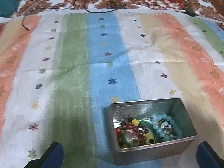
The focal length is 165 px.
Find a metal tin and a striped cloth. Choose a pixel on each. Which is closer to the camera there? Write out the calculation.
Metal tin: pixel (153, 155), depth ≈ 27.1 cm
Striped cloth: pixel (73, 82), depth ≈ 39.2 cm
Compare the depths: 27.1 < 39.2
Closer to the camera: metal tin
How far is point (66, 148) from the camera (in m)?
0.28
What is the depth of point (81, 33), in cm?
54.0
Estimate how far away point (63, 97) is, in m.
0.36
